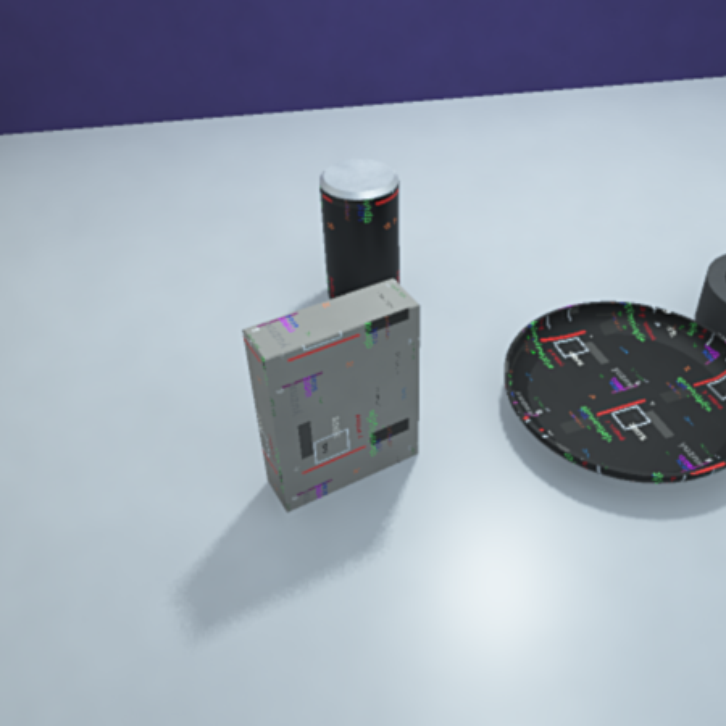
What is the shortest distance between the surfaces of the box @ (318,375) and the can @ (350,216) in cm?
14.0

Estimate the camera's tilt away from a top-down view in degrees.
49

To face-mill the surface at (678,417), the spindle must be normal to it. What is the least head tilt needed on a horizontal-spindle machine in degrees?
90

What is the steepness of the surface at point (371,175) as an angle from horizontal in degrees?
0

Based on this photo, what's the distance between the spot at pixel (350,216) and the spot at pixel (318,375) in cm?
20.4

